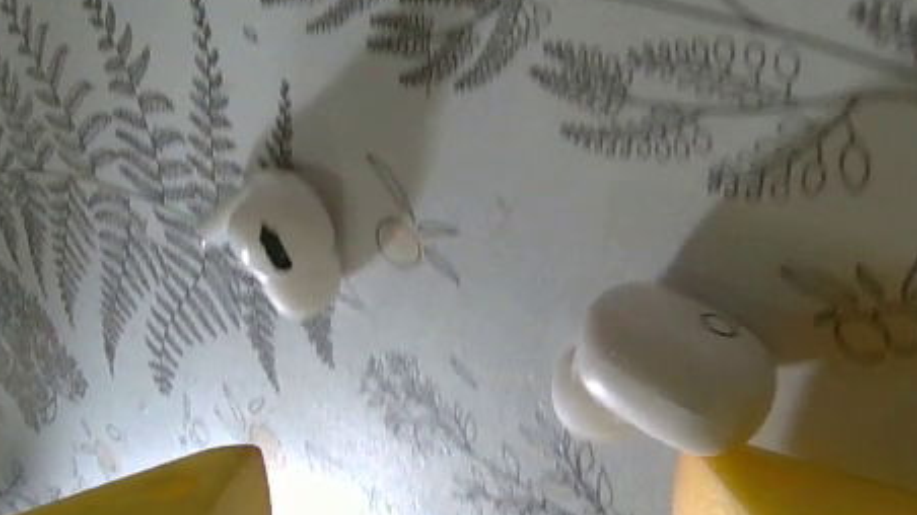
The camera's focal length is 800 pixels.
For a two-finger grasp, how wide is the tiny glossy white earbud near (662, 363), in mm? 20 mm
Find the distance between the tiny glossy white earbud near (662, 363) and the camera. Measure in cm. 8.3 cm
